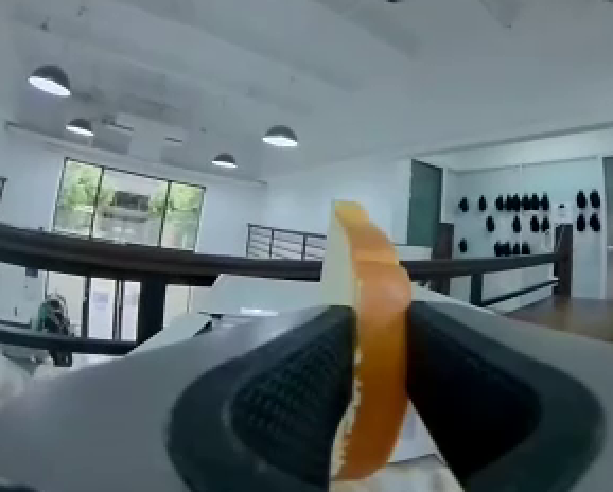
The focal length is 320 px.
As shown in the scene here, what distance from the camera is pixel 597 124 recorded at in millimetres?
1931

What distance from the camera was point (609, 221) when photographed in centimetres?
313.5

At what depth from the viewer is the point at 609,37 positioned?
5.283 feet

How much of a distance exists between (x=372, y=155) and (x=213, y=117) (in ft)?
11.948

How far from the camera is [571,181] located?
3555 mm

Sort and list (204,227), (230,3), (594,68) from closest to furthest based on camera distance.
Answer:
(594,68) → (230,3) → (204,227)

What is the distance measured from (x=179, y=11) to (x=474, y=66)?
3823 mm

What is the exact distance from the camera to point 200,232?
7094 millimetres

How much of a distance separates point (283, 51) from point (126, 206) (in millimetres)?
4752

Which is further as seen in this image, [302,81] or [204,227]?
[204,227]

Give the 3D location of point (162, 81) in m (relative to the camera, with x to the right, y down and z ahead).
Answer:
(-2.686, -2.707, 5.064)

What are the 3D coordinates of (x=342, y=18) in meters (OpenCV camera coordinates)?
(0.327, -2.592, 3.025)

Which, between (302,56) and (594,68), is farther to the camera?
(302,56)

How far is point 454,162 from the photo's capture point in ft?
16.564

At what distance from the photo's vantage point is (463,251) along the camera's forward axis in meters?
5.350

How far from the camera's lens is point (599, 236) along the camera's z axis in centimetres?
331.0

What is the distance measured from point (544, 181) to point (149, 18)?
6.164 meters

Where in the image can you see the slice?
[365, 310]
